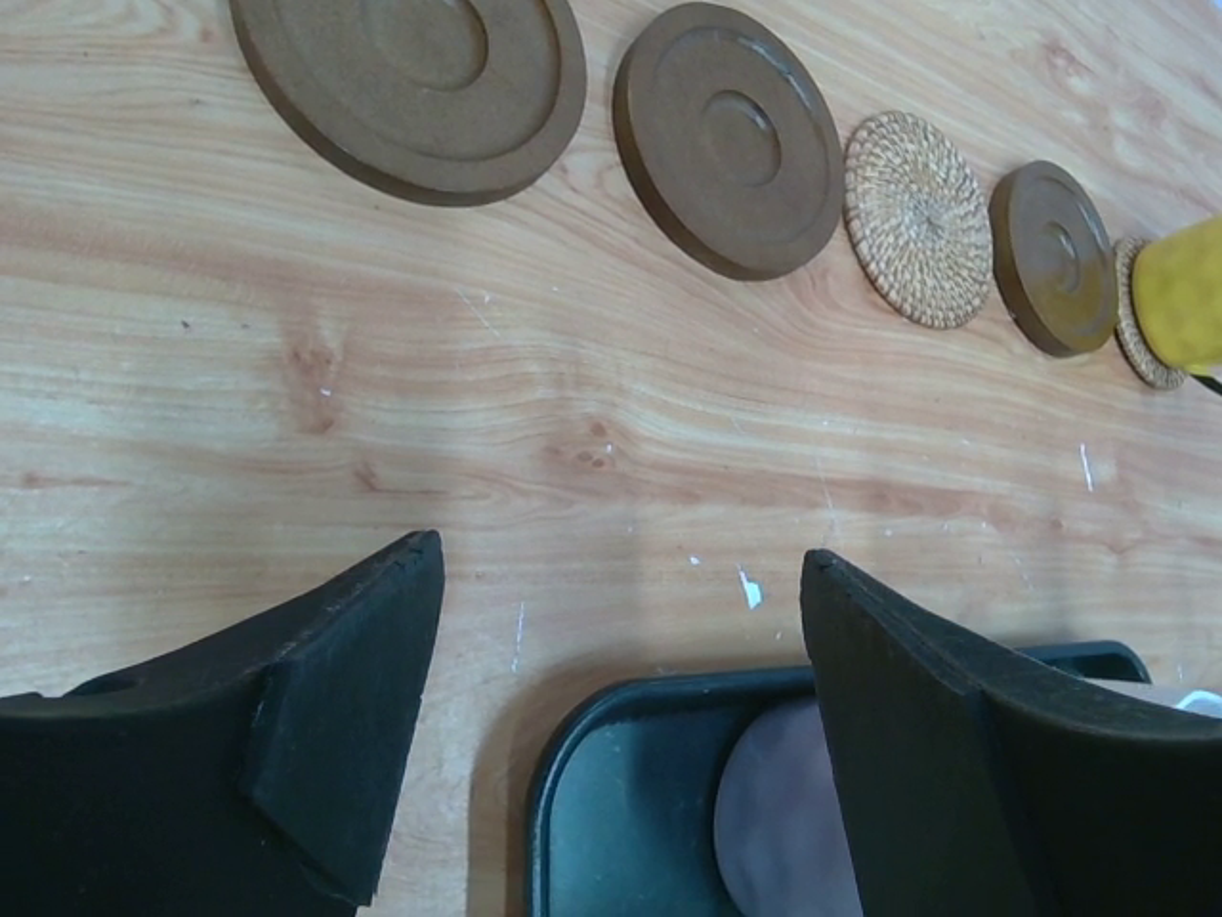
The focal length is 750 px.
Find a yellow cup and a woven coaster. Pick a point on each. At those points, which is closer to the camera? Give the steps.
Yellow cup: at (1177, 268), depth ≈ 42.3 cm
Woven coaster: at (913, 199), depth ≈ 35.1 cm
Compare the depths: 35.1 < 42.3
Closer: woven coaster
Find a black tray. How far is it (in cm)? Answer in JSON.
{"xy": [631, 768], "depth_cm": 24.0}
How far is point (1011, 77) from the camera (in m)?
0.424
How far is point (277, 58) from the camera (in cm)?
20.5
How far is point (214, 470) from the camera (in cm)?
19.2
